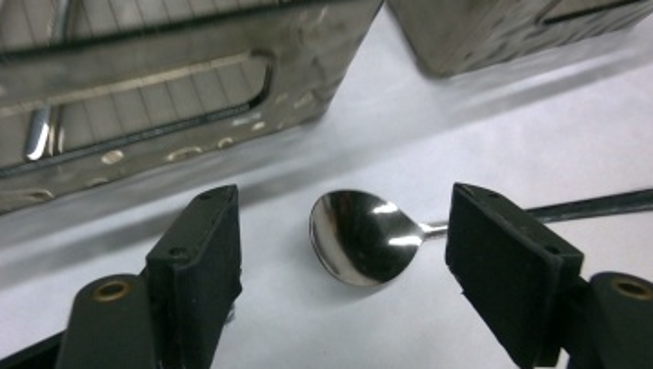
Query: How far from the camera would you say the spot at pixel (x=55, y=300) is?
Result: Somewhere near 125 millimeters.
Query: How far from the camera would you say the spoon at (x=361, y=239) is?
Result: Somewhere near 143 millimeters.
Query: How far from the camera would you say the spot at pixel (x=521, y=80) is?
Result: Somewhere near 201 millimeters.
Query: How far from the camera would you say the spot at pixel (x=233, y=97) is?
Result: Somewhere near 160 millimeters.
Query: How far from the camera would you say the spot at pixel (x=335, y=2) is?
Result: Somewhere near 94 millimeters.
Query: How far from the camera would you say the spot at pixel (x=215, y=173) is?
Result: Somewhere near 150 millimeters.
